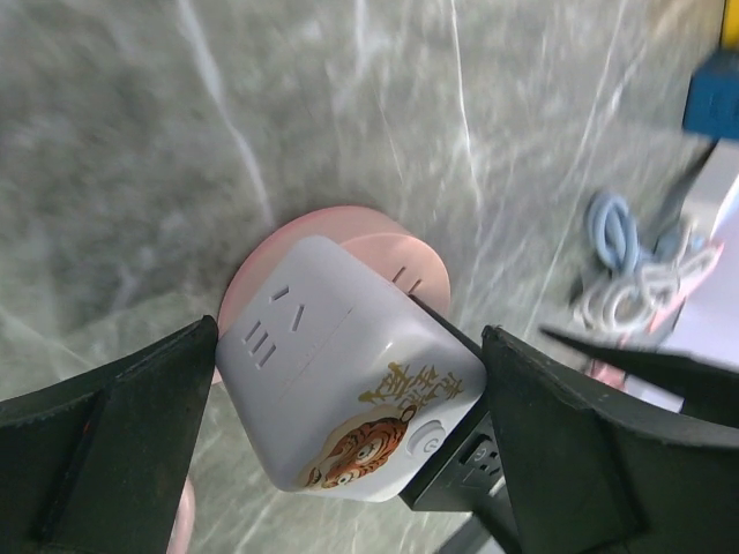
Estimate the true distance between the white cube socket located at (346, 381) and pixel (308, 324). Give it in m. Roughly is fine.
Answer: 0.02 m
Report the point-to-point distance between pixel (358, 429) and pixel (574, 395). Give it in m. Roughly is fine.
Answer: 0.05 m
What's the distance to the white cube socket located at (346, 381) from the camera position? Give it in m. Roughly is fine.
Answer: 0.11 m
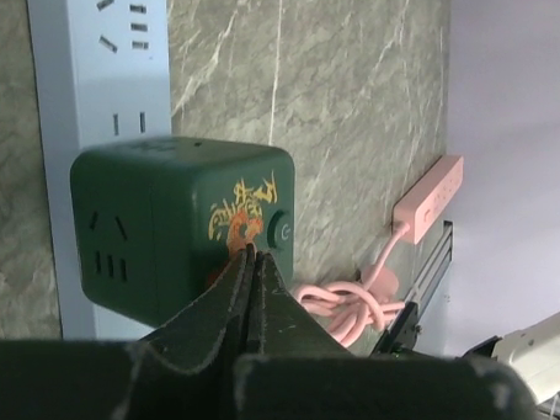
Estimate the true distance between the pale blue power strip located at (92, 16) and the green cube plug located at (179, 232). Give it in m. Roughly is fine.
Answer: 0.08 m
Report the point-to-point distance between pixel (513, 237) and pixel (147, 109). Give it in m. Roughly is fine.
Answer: 0.67 m
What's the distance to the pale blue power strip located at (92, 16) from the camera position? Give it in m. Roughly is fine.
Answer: 0.16 m
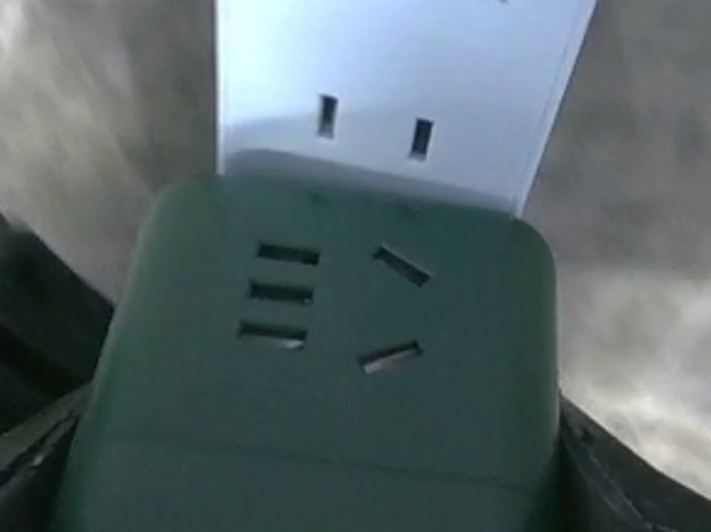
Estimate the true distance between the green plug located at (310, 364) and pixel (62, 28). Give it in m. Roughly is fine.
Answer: 0.13 m
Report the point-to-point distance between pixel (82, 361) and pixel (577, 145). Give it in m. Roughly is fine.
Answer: 0.09 m
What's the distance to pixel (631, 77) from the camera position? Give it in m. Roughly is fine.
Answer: 0.16 m
